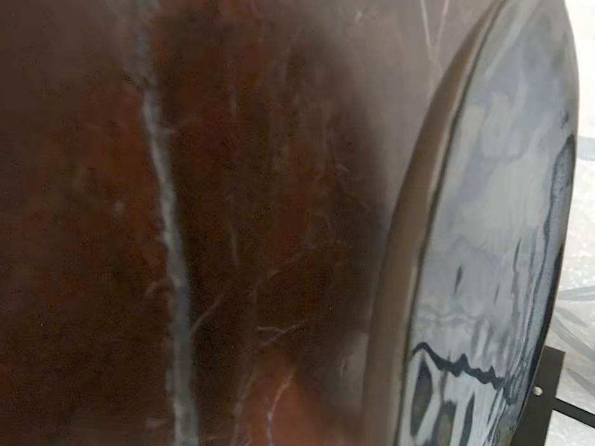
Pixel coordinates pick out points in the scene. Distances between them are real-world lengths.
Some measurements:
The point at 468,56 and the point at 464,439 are 101 millimeters apart.
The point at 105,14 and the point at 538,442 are 385 millimeters apart.
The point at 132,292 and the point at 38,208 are 19 millimeters apart.
